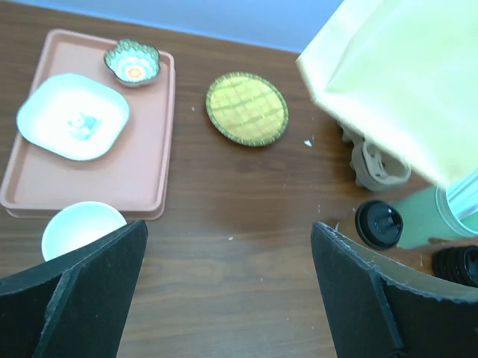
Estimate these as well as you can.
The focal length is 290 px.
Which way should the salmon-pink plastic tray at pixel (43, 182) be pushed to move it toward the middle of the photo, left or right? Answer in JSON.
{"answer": "right"}
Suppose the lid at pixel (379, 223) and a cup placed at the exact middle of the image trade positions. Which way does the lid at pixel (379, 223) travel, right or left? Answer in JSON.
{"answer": "left"}
